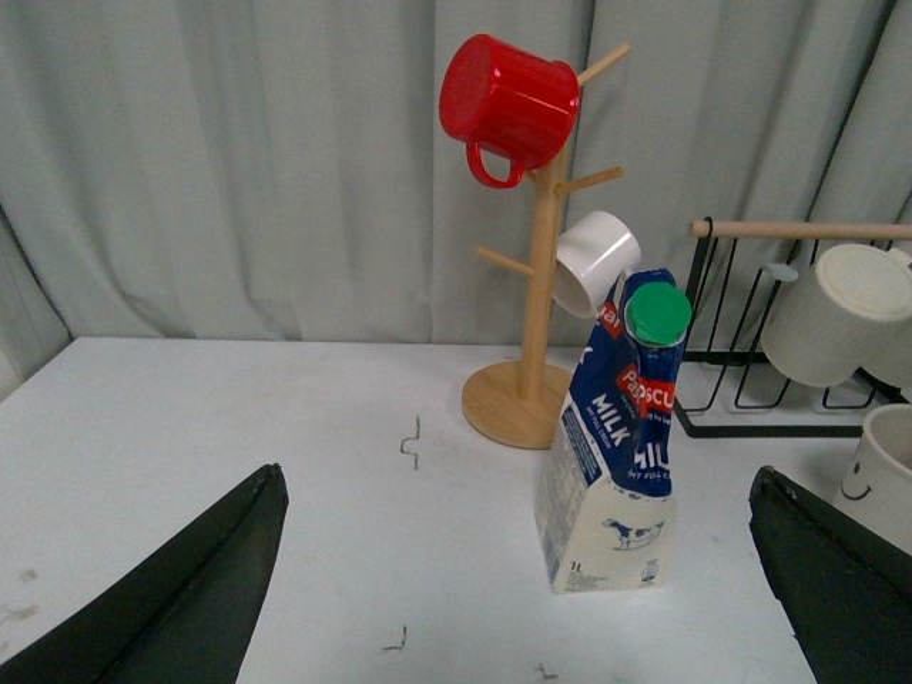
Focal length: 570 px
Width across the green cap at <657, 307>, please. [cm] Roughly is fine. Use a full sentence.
The green cap at <657, 307> is approximately 3 centimetres in width.
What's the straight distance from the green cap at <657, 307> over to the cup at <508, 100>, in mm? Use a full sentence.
The straight-line distance between the green cap at <657, 307> and the cup at <508, 100> is 169 millimetres.
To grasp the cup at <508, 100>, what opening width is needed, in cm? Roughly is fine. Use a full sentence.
To grasp the cup at <508, 100>, the gripper must open about 9 centimetres.
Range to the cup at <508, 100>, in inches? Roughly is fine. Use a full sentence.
Measured from the camera, the cup at <508, 100> is 14 inches away.
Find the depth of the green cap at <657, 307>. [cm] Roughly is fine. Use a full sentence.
The green cap at <657, 307> is at a depth of 28 centimetres.
